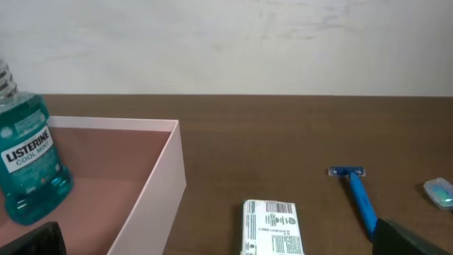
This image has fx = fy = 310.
### How far ahead of your fingertips is the mouthwash at [7, 128], counting only the way the gripper faces, in mm?
185 mm

### Measure the sideways offset of the mouthwash at [7, 128] from the jaws. [mm]
192 mm to the left

### Euclidean distance, fingertips → the toothbrush at [444, 195], in mm?
347 mm

